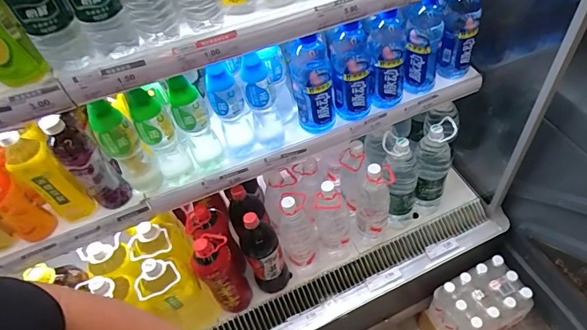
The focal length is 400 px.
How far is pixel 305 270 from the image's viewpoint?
45.10 inches

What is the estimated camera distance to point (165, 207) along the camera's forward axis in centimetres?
90.0

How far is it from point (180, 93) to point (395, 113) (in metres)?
0.499

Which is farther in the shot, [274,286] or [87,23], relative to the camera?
[274,286]

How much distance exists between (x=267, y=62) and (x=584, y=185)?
0.826 m

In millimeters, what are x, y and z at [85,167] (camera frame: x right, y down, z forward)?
(-369, 8, 778)

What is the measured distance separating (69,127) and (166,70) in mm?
229

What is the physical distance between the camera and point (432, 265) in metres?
1.106

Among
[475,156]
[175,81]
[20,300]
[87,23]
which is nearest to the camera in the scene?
[20,300]

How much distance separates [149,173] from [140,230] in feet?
0.431

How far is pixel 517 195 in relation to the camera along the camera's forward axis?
1076 millimetres

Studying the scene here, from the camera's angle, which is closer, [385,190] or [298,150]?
[298,150]

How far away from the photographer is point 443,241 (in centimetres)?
114.8

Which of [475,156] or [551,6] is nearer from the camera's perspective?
[551,6]

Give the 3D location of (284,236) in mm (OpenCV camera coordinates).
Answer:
(-19, 197, 1086)

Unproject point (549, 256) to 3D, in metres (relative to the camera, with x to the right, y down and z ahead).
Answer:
(0.727, 0.260, 1.022)

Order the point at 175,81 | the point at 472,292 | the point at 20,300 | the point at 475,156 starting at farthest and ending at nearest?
1. the point at 475,156
2. the point at 472,292
3. the point at 175,81
4. the point at 20,300

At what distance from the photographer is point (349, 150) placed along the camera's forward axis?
1.024 meters

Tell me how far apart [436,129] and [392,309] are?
631mm

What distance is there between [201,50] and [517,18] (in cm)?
76.0

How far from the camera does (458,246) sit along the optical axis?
112.8 cm

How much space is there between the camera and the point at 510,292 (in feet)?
3.503

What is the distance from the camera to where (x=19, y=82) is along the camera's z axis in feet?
2.055
